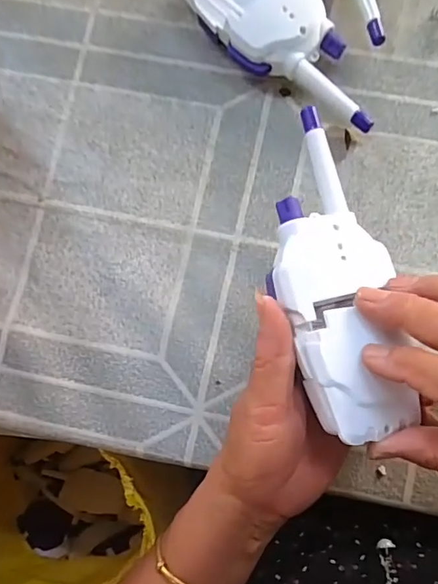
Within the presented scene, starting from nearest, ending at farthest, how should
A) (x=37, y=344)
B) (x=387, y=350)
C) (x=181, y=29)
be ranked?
(x=387, y=350) → (x=37, y=344) → (x=181, y=29)

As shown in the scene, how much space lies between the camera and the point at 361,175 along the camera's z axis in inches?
12.64

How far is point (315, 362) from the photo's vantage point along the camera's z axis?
222 millimetres

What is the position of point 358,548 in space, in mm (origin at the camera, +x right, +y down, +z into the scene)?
(89, 164, 281)

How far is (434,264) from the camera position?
301 millimetres

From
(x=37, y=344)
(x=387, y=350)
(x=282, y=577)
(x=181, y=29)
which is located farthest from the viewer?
(x=181, y=29)

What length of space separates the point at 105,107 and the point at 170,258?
116 millimetres

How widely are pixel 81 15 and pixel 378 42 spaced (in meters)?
0.20

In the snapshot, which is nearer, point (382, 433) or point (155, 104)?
point (382, 433)

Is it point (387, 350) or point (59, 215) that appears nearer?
point (387, 350)

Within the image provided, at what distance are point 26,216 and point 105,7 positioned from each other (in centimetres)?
15.5

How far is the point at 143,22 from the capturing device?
1.184ft

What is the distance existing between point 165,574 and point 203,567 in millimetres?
23

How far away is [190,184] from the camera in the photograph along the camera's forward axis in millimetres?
337

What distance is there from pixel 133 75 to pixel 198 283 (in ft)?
0.50

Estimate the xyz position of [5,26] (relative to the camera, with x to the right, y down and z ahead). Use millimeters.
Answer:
(-145, -180, 372)

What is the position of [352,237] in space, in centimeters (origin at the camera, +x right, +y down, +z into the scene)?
(6.8, -2.6, 24.1)

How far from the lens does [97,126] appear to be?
1.157 ft

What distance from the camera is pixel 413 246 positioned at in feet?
1.00

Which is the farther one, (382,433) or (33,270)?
(33,270)

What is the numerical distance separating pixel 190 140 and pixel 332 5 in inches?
5.26

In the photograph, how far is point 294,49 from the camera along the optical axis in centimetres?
31.7

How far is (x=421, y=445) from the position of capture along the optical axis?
212mm
